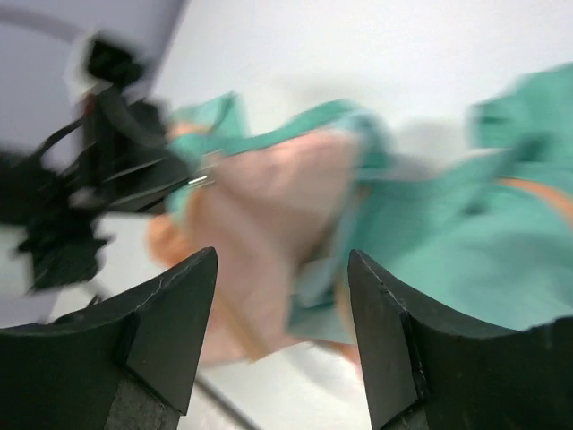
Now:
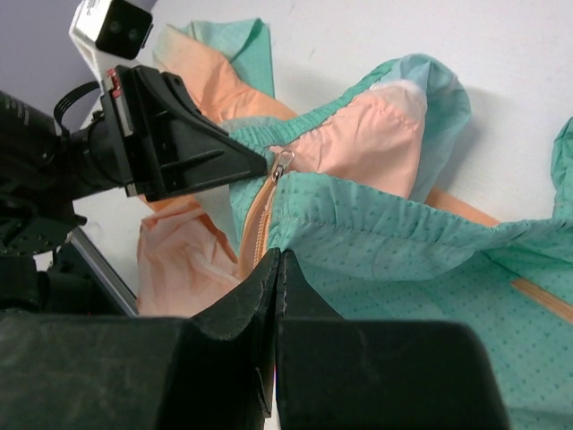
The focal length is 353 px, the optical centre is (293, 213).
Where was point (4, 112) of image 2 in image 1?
moved
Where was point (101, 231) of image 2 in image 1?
hidden
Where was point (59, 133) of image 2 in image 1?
moved
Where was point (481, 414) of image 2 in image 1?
on the gripper
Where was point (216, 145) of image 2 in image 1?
moved
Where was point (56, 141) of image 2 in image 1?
moved
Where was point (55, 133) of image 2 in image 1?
moved
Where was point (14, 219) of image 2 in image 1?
moved
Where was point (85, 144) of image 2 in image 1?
moved
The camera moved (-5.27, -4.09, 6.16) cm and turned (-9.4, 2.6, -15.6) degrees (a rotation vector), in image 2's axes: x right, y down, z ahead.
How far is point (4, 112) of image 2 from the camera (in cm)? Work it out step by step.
Same point in image 1: it moved, so can't triangulate
Estimated depth ≈ 23.3 cm
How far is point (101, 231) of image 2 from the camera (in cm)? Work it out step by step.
Same point in image 1: hidden, so can't triangulate
Estimated depth ≈ 52.8 cm
